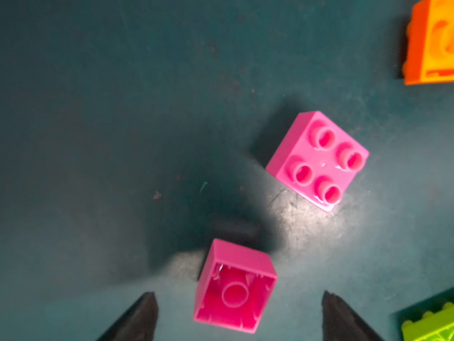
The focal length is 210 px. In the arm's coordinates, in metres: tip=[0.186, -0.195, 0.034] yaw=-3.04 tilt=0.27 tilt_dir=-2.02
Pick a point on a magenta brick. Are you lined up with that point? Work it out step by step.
Magenta brick: at (234, 288)
Going straight down, the gripper lands at: (240, 302)
Error right in the image ≈ -0.003 m
Error up in the image ≈ 0.004 m
Image right, in the arm's axes = (cos(yaw), sin(yaw)) = (cos(-3.04), sin(-3.04)) = (-0.995, -0.101)
Image up, in the arm's axes = (-sin(yaw), cos(yaw)) = (0.101, -0.995)
Move = error right · image right + error up · image up = -0.003 · (-0.995, -0.101) + 0.004 · (0.101, -0.995) = (0.003, -0.004) m
Goal = tip + move = (0.186, -0.195) + (0.003, -0.004) = (0.189, -0.199) m
Distance to move = √(0.003² + (-0.004)²) = 0.005 m
Lined up (within 0.02 m)? 0.005 < 0.02, so yes
